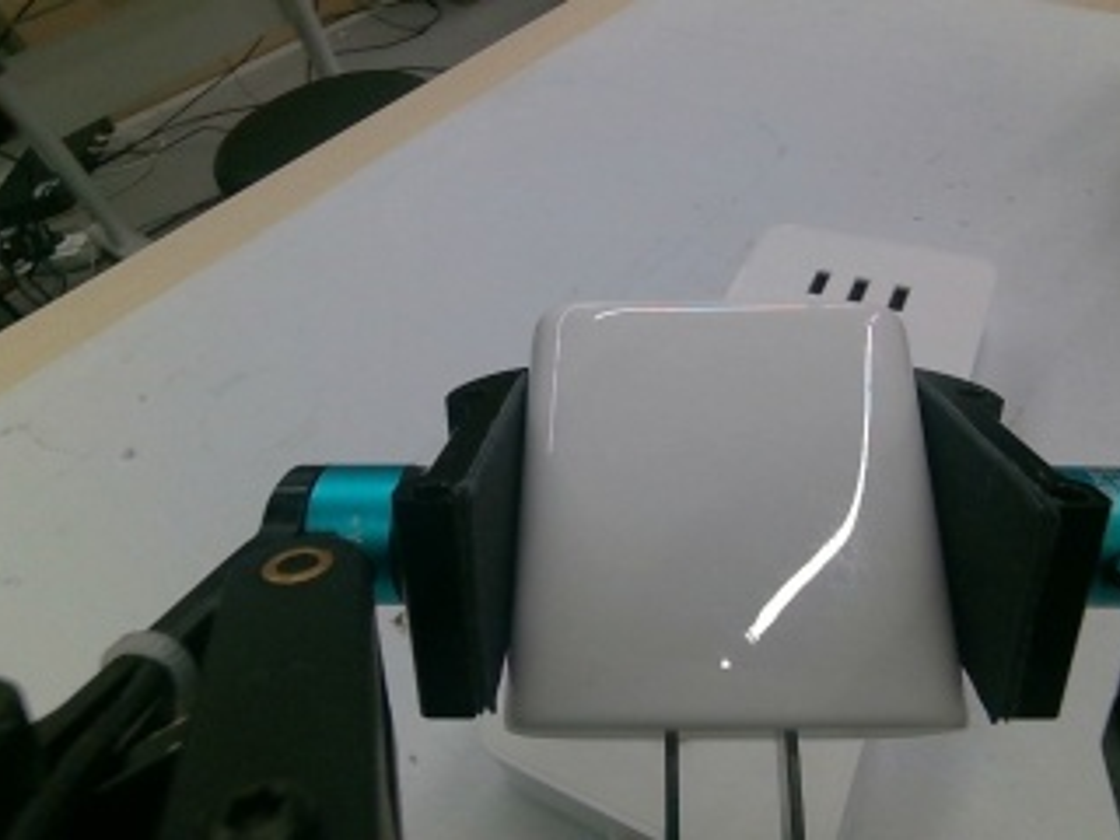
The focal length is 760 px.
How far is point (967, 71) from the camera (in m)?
0.409
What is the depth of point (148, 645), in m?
0.068
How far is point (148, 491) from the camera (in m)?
0.291
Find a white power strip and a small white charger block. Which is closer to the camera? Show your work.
White power strip: at (593, 778), depth ~ 17.4 cm
Small white charger block: at (733, 596), depth ~ 8.4 cm
Depths: 8.4 < 17.4
Answer: small white charger block
